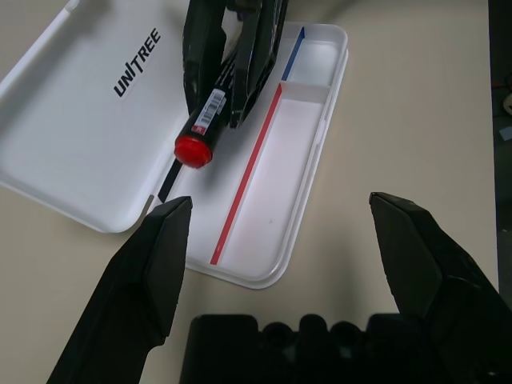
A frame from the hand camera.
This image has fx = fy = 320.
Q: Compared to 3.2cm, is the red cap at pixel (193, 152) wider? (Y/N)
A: N
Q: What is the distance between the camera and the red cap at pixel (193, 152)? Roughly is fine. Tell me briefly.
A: The z-distance from the camera to the red cap at pixel (193, 152) is 14cm.
